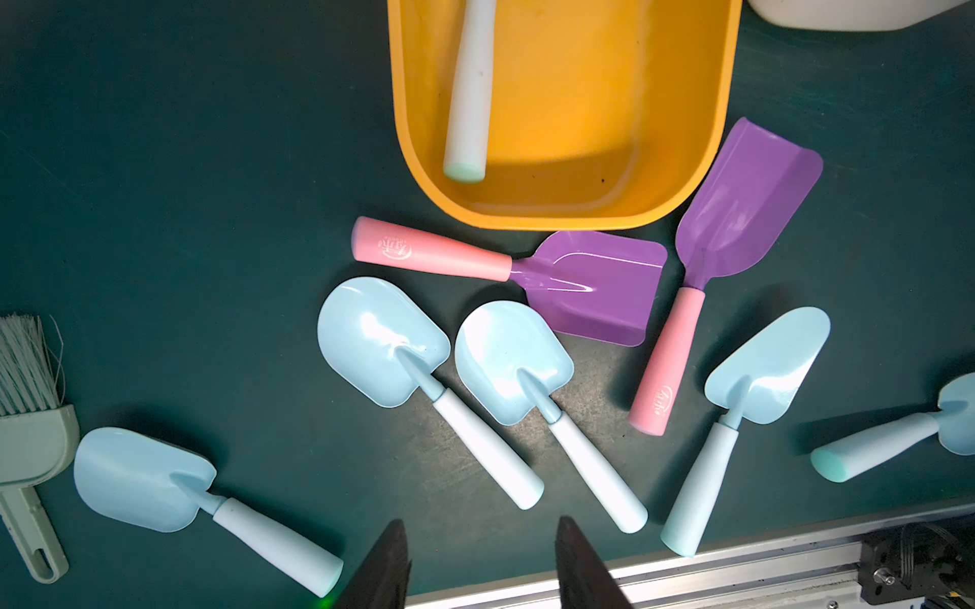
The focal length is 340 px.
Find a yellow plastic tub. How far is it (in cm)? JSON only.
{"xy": [614, 72], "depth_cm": 22.1}
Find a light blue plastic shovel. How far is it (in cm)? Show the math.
Position in the image: (753, 385)
Endpoints: (667, 518), (803, 307)
Size in the image = sqrt((803 - 667)**2 + (518 - 307)**2) = 251 px
True size ~ 18.5 cm
Depth = focal length * true size / size in the image = 340 * 18.5 / 251 = 25.1 cm
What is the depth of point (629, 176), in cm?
23.0
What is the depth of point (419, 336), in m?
0.242
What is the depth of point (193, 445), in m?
0.261
